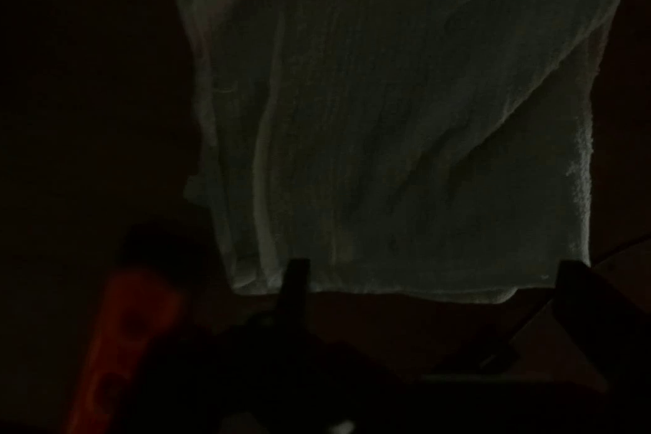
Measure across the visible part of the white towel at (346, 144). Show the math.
Actual size ≈ 20.4 cm
Endpoints: (202, 144), (591, 144)
Size in pixels = 591 − 202 = 389 px
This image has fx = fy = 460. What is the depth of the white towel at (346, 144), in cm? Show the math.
Depth = focal length × actual size ÷ size in pixels = 460 × 20.4 ÷ 389 = 24.1 cm
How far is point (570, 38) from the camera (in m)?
0.218
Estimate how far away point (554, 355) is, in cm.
29.5
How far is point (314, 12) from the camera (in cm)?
22.0
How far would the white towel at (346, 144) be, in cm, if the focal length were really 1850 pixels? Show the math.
Depth = focal length × actual size ÷ size in pixels = 1850 × 20.4 ÷ 389 = 97.0 cm
